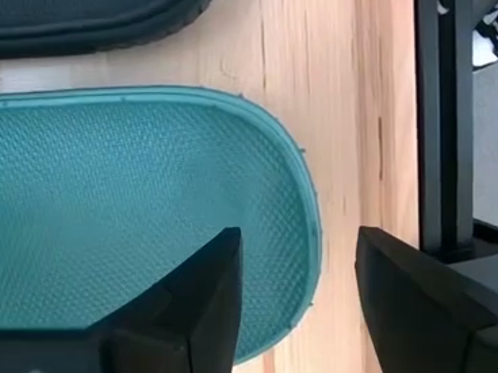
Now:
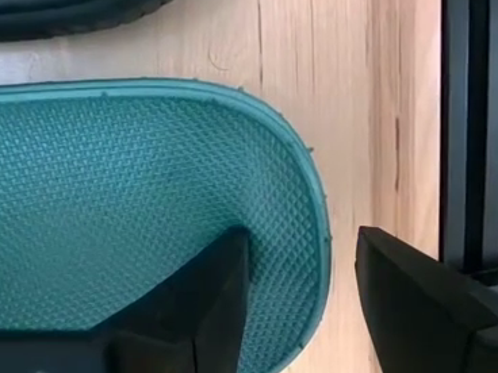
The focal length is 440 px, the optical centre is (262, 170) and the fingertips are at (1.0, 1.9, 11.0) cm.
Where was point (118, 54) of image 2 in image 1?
[146, 66]
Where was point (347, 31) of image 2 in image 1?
[335, 45]
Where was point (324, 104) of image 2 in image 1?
[316, 106]
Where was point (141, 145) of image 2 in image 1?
[154, 142]
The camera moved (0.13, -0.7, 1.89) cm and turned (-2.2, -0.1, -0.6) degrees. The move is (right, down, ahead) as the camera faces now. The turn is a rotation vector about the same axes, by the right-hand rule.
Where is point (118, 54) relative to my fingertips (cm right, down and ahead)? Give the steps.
In image 1: (146, 66)
Lens distortion: small
Corrected for the turn = (146, 66) rotated by (2.2, 0.1, 0.6) degrees = (147, 47)
Shift in x = 147 − 118 = 29 px
Pixels from centre = 147 − 262 = -115 px
Depth = (focal length × move right − pixels from centre × move ahead) / shift = (440 × 0.13 − (-115) × 1.89) / 29 = (57.2 − (-217.35)) / 29 = 274.55 / 29 = 9.5 cm
Right of the camera = (x − centre x) × depth / focal length = (118 − 262) × 9.5 / 440 = -3.1 cm
Down from the camera = (y − centre y) × depth / focal length = (54 − 170) × 9.5 / 440 = -2.5 cm
From the fingertips = (right, down, depth) − fingertips = (-3.1, -2.5, 9.5) − (1.0, 1.9, 11.0) = (-4.1, -4.4, -1.5) cm
Between the fingers? no
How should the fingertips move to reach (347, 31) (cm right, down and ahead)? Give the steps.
In image 1: (335, 45)
Lens distortion: small
Corrected for the turn = (335, 45) rotated by (2.2, 0.1, 0.6) degrees = (338, 27)
Shift in x = 338 − 347 = -9 px, too small to triangulate
Estimated depth ≈ 9.8 cm
Right of the camera = (x − centre x) × depth / focal length = (347 − 262) × 9.8 / 440 = 1.9 cm
Down from the camera = (y − centre y) × depth / focal length = (31 − 170) × 9.8 / 440 = -3.1 cm
From the fingertips = (right, down, depth) − fingertips = (1.9, -3.1, 9.8) − (1.0, 1.9, 11.0) = (0.9, -5.0, -1.2) cm
Between the fingers? no
